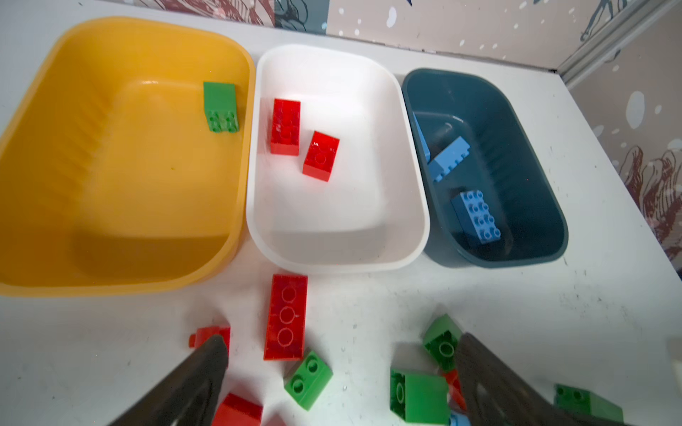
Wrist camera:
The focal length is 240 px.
For the blue brick seen at <477, 220> and the green brick seen at <311, 376> to be equally far from the camera by moving only the blue brick seen at <477, 220>, should the blue brick seen at <477, 220> go toward the camera or away from the camera?
(A) toward the camera (B) away from the camera
Answer:
(A) toward the camera
Calling sorted(objects, key=lambda o: o.y) on pixel coordinates with y pointing down, which is first, the blue brick seen at <477, 220> or the green brick seen at <311, 376>?
(A) the blue brick (B) the green brick
Answer:
(A) the blue brick
Which direction, left or right, in the image should the blue brick seen at <477, 220> be carried to place it onto the green brick seen at <311, 376>?
(A) left (B) right
Answer:
(A) left
If a gradient fades the image to black at its top edge, which of the green brick seen at <311, 376> or the blue brick seen at <477, 220> would be dimmed more?
(A) the blue brick (B) the green brick
Answer:
(A) the blue brick
If this were one lens of a stereo pair, which would show the larger disparity between left and right images: the green brick seen at <311, 376> or the blue brick seen at <477, 220>?
(A) the blue brick (B) the green brick
Answer:
(B) the green brick
Would moving the blue brick seen at <477, 220> rightward in the camera view bring it horizontally closer to the green brick seen at <311, 376>?
(A) no (B) yes
Answer:
(A) no
